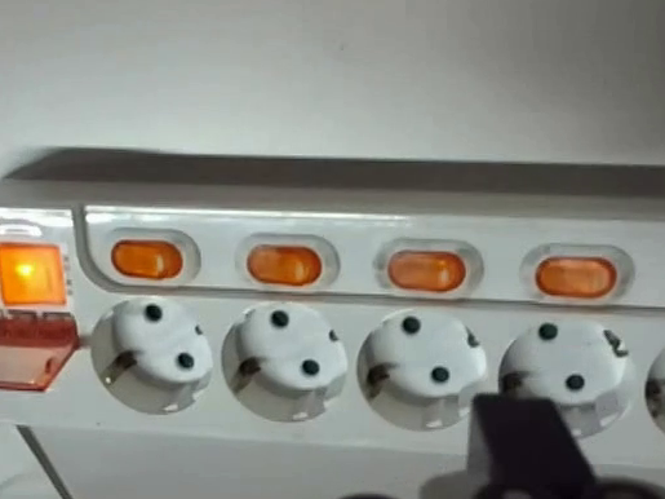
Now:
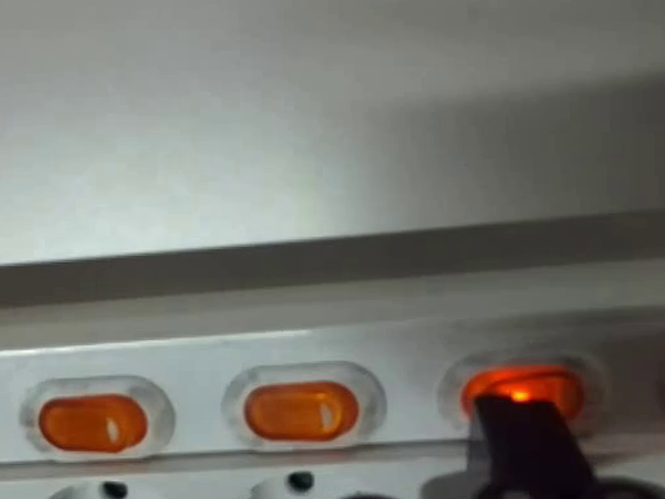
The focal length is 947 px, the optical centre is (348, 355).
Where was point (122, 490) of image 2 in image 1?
[415, 326]
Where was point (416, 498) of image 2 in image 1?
[639, 347]
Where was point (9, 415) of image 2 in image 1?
[366, 259]
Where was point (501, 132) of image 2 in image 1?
out of view
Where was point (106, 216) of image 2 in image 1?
[427, 129]
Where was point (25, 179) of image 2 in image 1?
[373, 96]
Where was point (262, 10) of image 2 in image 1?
out of view
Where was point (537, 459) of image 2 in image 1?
on the gripper
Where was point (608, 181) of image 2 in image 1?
out of view
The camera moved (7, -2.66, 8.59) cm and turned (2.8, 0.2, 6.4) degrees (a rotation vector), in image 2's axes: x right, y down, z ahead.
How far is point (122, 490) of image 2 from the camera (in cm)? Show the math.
Match in image 1: (415, 326)
Lens distortion: small
Corrected for the turn = (415, 326) rotated by (-2.8, -0.2, -6.4) degrees = (411, 365)
Disparity in x = 411 - 122 = 289 px
Pixels from centre = 411 - 348 = 63 px
Depth = (focal length · move right - pixels from centre · move ahead) / disparity = (947 · 7 - 63 · 8.59) / 289 = (6629 - 541.17) / 289 = 6087.83 / 289 = 21.1 cm
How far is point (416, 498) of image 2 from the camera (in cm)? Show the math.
Match in image 1: (639, 347)
Lens distortion: small
Corrected for the turn = (639, 347) rotated by (-2.8, -0.2, -6.4) degrees = (635, 361)
Disparity in x = 635 - 416 = 219 px
Pixels from centre = 635 - 348 = 287 px
Depth = (focal length · move right - pixels from centre · move ahead) / disparity = (947 · 7 - 287 · 8.59) / 219 = (6629 - 2465.33) / 219 = 4163.67 / 219 = 19.0 cm
